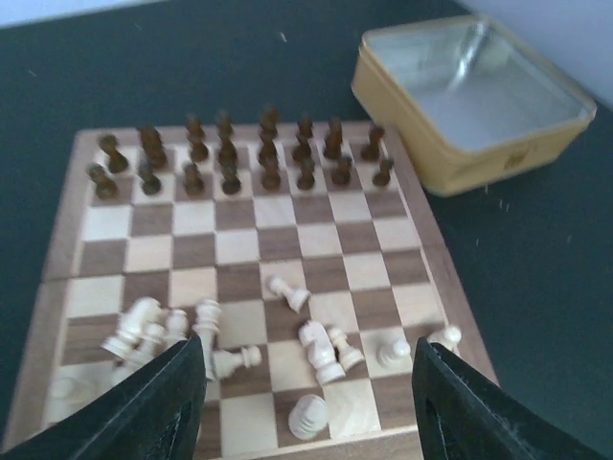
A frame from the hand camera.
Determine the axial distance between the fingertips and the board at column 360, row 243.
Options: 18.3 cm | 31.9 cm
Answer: 18.3 cm
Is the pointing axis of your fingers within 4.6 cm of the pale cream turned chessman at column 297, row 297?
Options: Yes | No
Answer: No
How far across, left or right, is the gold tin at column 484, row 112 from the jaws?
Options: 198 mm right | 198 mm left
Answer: 198 mm right
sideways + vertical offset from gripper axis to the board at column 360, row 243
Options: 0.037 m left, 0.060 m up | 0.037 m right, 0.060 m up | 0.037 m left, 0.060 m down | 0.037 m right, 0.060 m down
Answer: 0.037 m right, 0.060 m down
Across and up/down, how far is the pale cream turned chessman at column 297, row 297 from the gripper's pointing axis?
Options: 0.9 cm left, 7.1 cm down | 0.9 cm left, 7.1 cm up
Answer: 0.9 cm left, 7.1 cm down
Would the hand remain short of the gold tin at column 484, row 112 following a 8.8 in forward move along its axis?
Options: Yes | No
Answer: Yes
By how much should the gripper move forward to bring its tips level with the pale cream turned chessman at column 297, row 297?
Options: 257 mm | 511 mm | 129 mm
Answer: 129 mm
